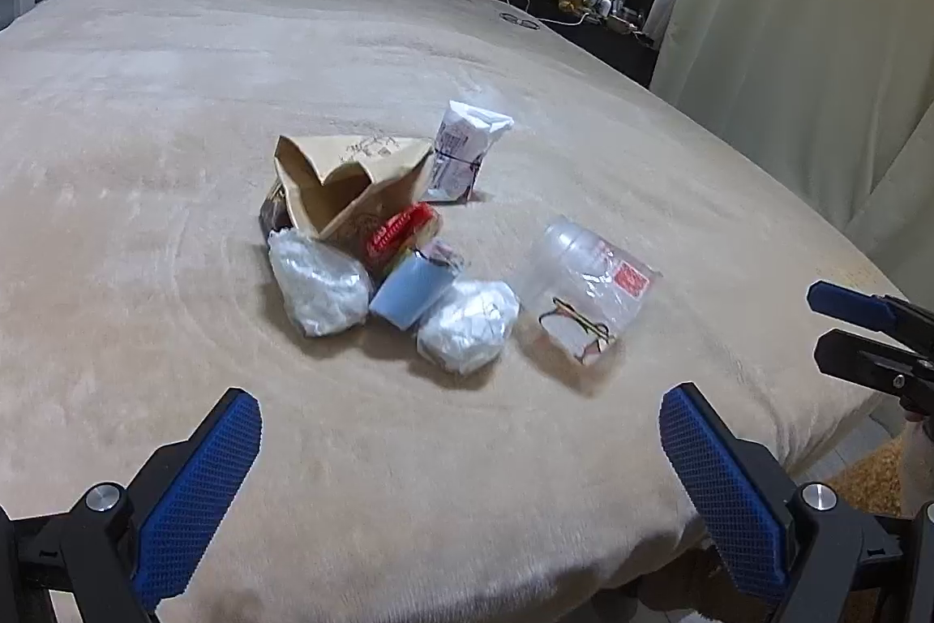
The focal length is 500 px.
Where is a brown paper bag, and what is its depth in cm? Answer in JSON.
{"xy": [340, 185], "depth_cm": 24.6}
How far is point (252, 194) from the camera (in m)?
0.322
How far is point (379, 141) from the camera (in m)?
0.278
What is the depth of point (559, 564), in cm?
20.8
